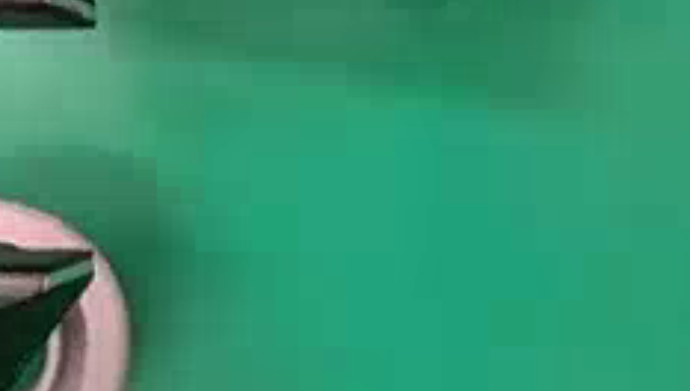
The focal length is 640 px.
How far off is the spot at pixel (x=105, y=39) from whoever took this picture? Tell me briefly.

Estimated at 0.277 m.

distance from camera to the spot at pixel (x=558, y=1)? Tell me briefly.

About 0.371 m from the camera.

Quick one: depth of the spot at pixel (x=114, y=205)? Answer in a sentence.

It's roughly 0.275 m from the lens.

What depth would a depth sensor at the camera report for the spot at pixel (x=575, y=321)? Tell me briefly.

0.359 m or so.

